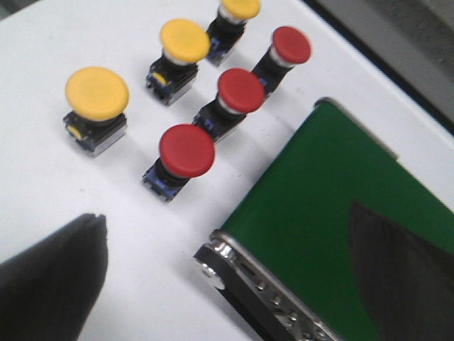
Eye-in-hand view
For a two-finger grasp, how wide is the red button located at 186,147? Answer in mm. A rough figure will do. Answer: Maybe 37 millimetres.
